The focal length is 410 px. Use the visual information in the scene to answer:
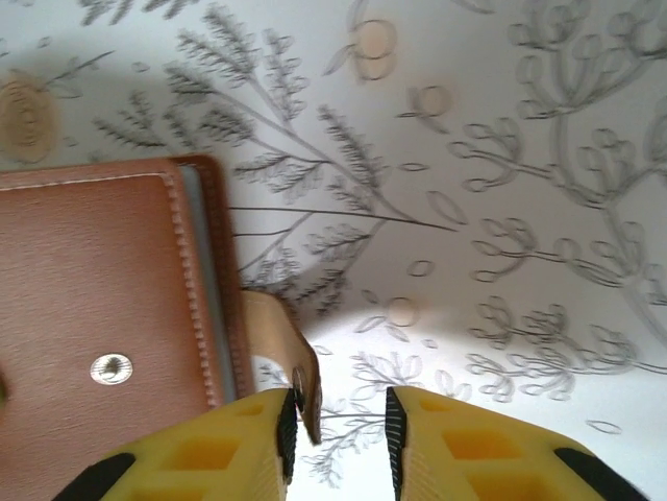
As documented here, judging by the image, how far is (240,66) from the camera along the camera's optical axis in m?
0.108

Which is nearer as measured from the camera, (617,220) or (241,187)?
(617,220)

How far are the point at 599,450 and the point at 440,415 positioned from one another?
0.207ft

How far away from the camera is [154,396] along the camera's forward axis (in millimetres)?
106

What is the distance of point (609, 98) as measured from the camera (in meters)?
0.086

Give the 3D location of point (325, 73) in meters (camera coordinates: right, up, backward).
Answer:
(-0.003, 0.044, -0.102)

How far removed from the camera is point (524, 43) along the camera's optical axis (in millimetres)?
88

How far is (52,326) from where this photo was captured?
9.8 centimetres

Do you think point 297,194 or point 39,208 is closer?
point 39,208

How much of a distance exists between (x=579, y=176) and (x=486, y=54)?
3.5cm

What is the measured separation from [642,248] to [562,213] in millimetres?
19

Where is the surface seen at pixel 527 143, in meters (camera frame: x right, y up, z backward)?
(0.044, 0.024, -0.093)

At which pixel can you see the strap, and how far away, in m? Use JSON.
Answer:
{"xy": [279, 333], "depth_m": 0.122}

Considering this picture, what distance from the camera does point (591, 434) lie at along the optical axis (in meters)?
0.105

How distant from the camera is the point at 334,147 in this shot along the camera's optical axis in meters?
0.106

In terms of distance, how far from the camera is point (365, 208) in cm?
10.8

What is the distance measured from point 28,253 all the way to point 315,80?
0.079 meters
